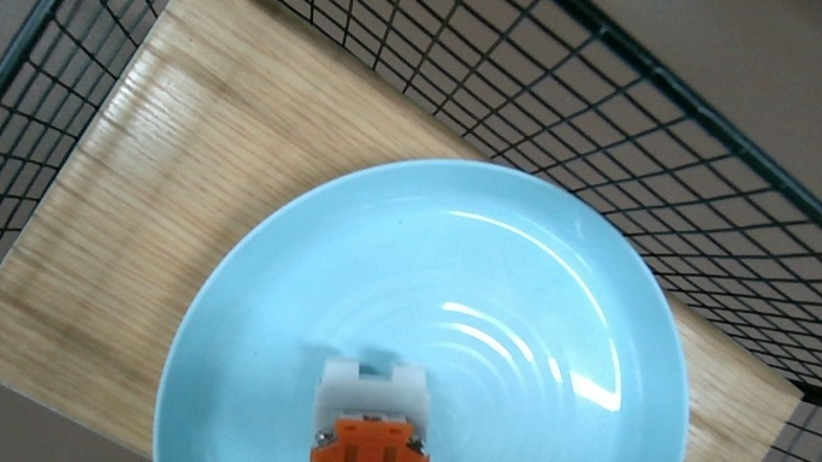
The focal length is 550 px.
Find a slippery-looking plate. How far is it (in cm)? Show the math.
Position in the image: (552, 391)
Opposite edges: (156, 403), (688, 403)
Size in pixels = 688 - 156 = 532 px
Real size ≈ 16.8 cm
Depth = focal length · real size / size in pixels = 550 · 16.8 / 532 = 17.4 cm
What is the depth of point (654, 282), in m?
0.17
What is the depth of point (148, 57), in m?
0.17
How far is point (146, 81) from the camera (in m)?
0.17
